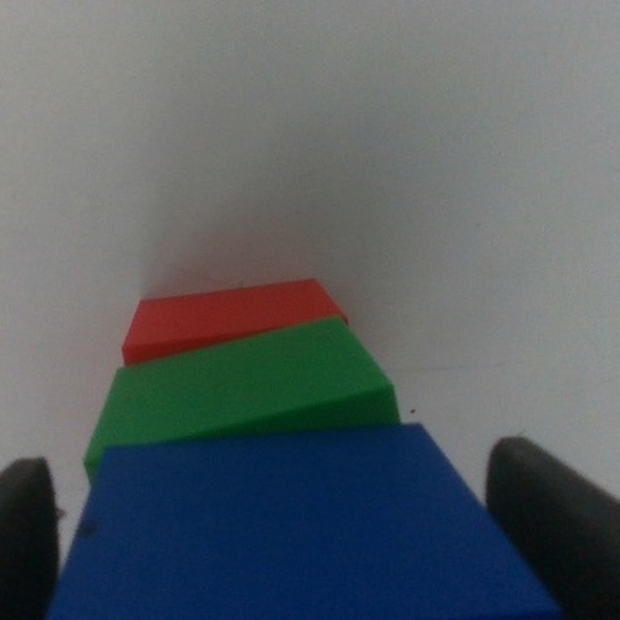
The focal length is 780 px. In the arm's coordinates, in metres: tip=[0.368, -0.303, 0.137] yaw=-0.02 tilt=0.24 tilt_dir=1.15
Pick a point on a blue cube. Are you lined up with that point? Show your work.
Blue cube: pixel (290, 527)
Going straight down, the gripper lands at: (287, 501)
Error right in the image: about -0.002 m
Error up in the image: about 0.005 m (as if seen from straight overhead; perspective puts the point's pixel below the landing spot)
Image right, in the arm's axes = (cos(yaw), sin(yaw)) = (cos(-0.02), sin(-0.02)) = (1.000, -0.020)
Image up, in the arm's axes = (-sin(yaw), cos(yaw)) = (0.020, 1.000)
Move = error right * image right + error up * image up = -0.002 * (1.000, -0.020) + 0.005 * (0.020, 1.000) = (-0.002, 0.005) m
New position = tip + move = (0.368, -0.303) + (-0.002, 0.005) = (0.366, -0.298) m
Length of the move = sqrt((-0.002)^2 + 0.005^2) = 0.005 m
Lined up (within 0.02 m)? 0.005 < 0.02, so yes
